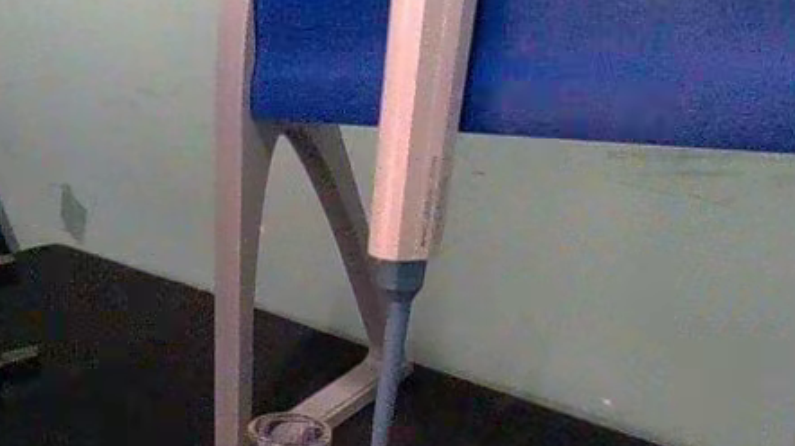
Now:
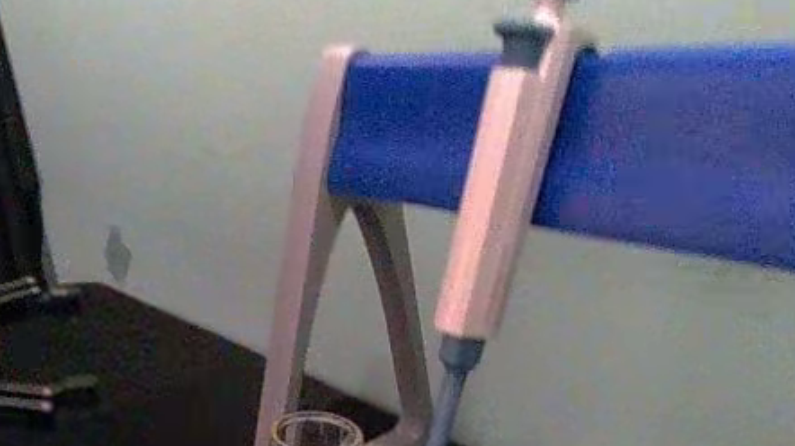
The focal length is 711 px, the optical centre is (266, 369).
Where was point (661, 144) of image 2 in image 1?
[586, 23]
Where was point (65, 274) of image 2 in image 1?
[26, 239]
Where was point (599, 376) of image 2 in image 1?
[564, 284]
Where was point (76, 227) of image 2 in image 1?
[28, 189]
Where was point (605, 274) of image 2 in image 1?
[559, 175]
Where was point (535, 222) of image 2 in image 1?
[463, 129]
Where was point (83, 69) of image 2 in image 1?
[6, 19]
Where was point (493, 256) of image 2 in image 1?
[420, 170]
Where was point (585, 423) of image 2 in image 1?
[555, 334]
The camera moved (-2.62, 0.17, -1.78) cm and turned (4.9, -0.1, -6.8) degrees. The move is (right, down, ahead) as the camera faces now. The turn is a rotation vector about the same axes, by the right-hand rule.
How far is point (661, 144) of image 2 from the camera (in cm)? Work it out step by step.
Same point in image 1: (586, 23)
Lens distortion: small
With the camera's turn undone = (586, 23) rotated by (-4.9, 0.1, 6.8) degrees = (610, 133)
Shift in x = 610 - 661 = -51 px
Pixels from centre = 610 - 266 = 344 px
Depth = (focal length * move right - pixels from centre * move ahead) / shift = (711 * (-2.62) - 344 * (-1.78)) / (-51) = (-1862.82 - (-612.32)) / (-51) = -1250.5 / (-51) = 24.5 cm
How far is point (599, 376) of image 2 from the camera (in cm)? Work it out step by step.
Same point in image 1: (564, 284)
Lens distortion: small
With the camera's turn undone = (564, 284) rotated by (-4.9, 0.1, 6.8) degrees = (568, 381)
Shift in x = 568 - 599 = -31 px
Pixels from centre = 568 - 266 = 302 px
Depth = (focal length * move right - pixels from centre * move ahead) / shift = (711 * (-2.62) - 302 * (-1.78)) / (-31) = (-1862.82 - (-537.56)) / (-31) = -1325.26 / (-31) = 42.8 cm
